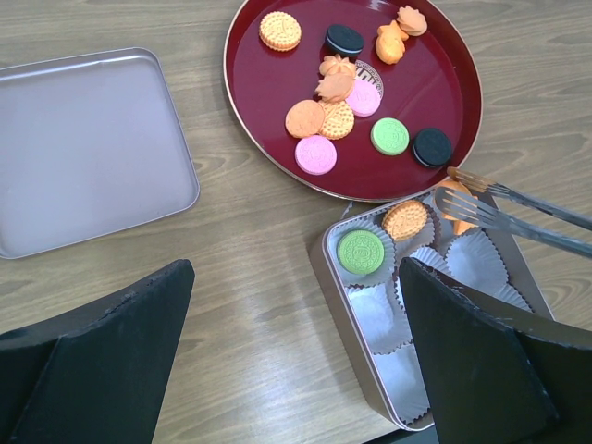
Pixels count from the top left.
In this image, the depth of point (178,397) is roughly 310 mm.
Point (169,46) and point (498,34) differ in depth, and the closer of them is point (169,46).
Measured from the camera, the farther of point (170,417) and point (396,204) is point (396,204).
